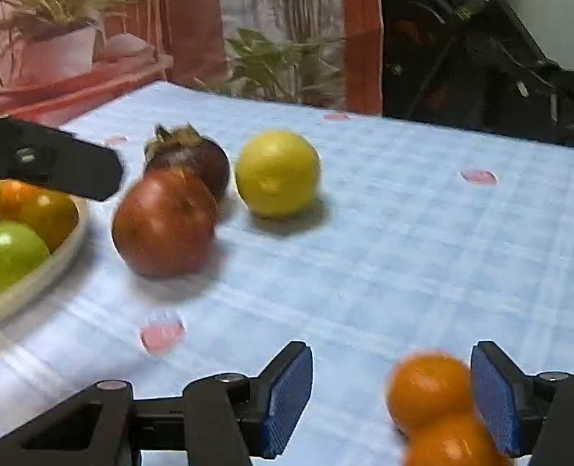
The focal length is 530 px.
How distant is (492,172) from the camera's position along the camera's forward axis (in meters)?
0.393

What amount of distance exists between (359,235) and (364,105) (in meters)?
1.013

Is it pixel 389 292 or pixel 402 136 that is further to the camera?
pixel 402 136

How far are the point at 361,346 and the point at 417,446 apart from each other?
0.088 m

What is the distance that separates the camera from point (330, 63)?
3.943ft

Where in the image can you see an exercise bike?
[537, 55]

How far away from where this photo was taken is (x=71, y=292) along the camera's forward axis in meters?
0.322

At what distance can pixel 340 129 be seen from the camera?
495 millimetres

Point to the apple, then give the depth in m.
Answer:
(164, 225), 0.292 m

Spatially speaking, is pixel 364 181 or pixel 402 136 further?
pixel 402 136

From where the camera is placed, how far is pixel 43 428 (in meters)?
0.075

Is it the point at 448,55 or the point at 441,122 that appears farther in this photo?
the point at 441,122

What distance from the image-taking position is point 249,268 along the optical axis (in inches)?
12.80

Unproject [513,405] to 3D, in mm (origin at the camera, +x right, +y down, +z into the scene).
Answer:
(42, 33, 93)

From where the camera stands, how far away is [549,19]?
1206 millimetres

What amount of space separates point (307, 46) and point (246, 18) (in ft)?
0.524

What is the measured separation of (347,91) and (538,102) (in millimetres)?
460

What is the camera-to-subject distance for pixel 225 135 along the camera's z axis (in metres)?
0.510

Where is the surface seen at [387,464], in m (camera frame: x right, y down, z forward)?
(0.037, 0.093, 0.200)
